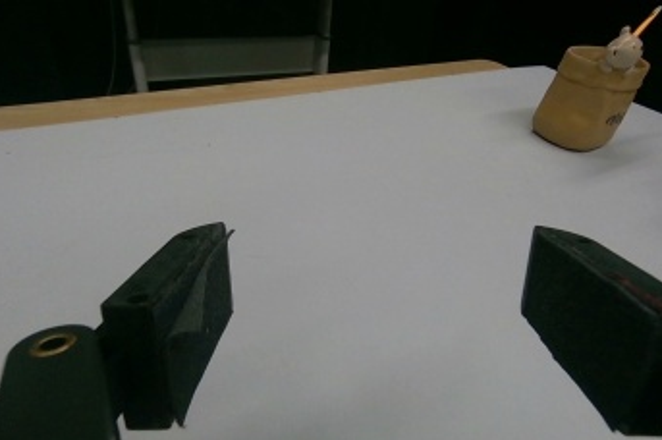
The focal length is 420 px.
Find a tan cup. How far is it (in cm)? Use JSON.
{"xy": [587, 101], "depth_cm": 37.5}
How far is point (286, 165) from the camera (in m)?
0.329
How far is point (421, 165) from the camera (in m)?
0.352
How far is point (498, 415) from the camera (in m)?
0.183
